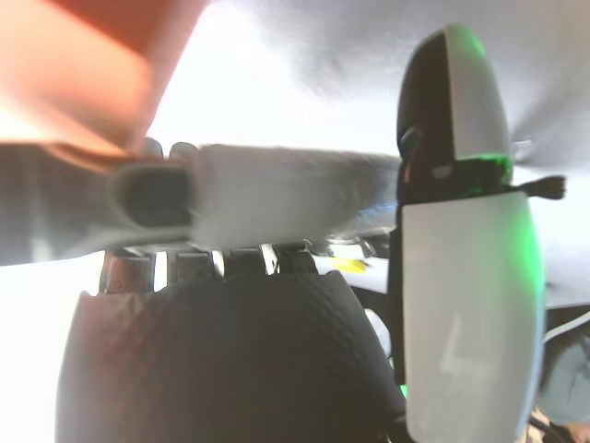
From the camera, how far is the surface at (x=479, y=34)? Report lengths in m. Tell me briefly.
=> From where the picture was taken, the surface at (x=479, y=34) is about 0.118 meters away.
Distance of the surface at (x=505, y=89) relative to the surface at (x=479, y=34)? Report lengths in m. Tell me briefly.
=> The estimated distance from the surface at (x=505, y=89) to the surface at (x=479, y=34) is 0.032 meters.
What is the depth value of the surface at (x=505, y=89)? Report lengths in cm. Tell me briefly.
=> Seen from the camera, the surface at (x=505, y=89) lies at a depth of 13.5 centimeters.
